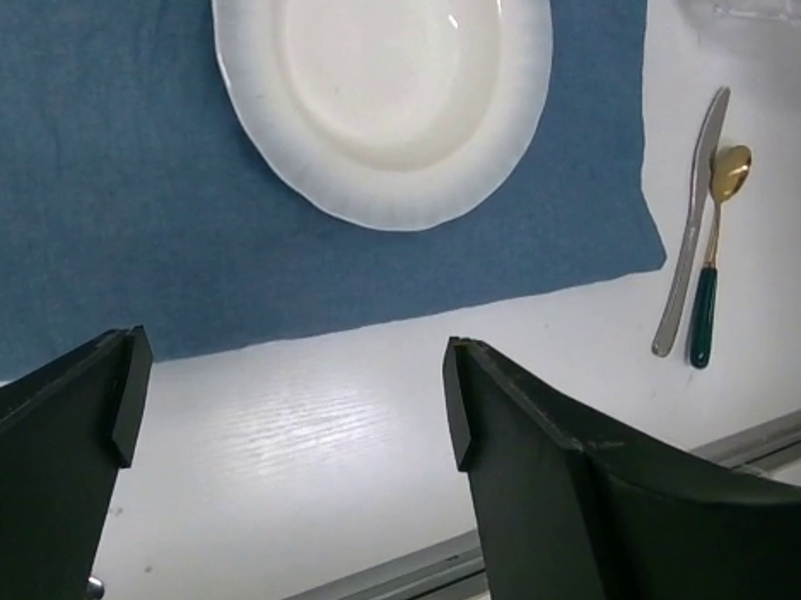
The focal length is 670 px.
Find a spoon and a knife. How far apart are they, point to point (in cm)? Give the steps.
Spoon: at (731, 166), depth ≈ 54.2 cm
Knife: at (716, 115), depth ≈ 54.0 cm
Offset in the image plane ≈ 4.4 cm
Depth offset = 54.2 − 54.0 = 0.2 cm
Straight-line distance = √(offset in the image plane² + depth offset²) = √(4.4² + 0.2²) = 4.4 cm
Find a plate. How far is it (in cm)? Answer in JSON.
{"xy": [381, 11], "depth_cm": 37.7}
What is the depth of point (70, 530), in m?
0.114
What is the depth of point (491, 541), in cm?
11.9
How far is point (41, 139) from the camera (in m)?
0.307
